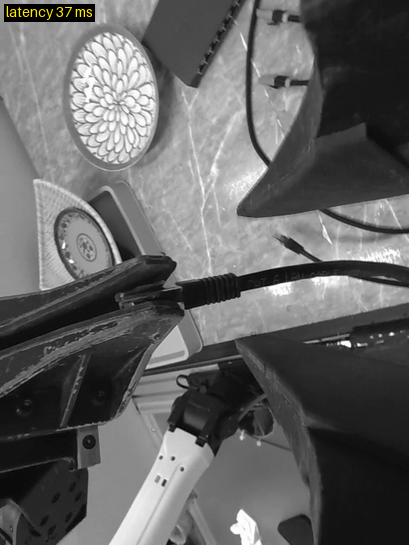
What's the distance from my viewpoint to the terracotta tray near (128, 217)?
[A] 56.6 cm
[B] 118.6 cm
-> [A] 56.6 cm
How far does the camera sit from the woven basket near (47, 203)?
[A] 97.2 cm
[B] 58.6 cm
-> [B] 58.6 cm
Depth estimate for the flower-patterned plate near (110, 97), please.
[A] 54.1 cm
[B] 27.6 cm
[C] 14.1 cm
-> [A] 54.1 cm
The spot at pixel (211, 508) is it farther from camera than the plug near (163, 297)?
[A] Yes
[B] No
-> [A] Yes
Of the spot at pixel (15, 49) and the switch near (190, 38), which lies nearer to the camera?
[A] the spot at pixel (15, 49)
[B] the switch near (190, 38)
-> [B] the switch near (190, 38)
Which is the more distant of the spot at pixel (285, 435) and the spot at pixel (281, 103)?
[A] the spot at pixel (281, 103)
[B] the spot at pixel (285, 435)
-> [B] the spot at pixel (285, 435)
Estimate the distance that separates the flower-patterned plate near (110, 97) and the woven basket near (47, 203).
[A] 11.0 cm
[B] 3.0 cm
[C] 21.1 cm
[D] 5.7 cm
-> [C] 21.1 cm
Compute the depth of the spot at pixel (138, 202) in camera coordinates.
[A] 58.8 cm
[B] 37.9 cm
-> [A] 58.8 cm
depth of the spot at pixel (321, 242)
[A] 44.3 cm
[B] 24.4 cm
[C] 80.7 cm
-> [A] 44.3 cm
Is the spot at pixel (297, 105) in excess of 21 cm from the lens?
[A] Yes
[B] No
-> [A] Yes
